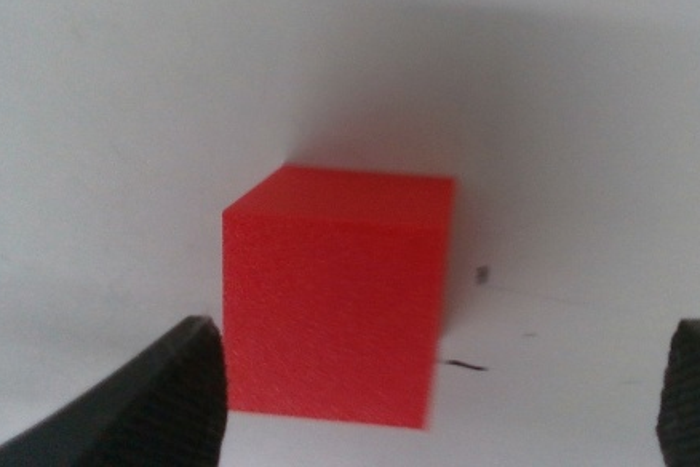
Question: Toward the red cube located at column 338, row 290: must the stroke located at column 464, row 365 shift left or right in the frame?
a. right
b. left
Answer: b

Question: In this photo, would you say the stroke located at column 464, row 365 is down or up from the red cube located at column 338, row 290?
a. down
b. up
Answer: a

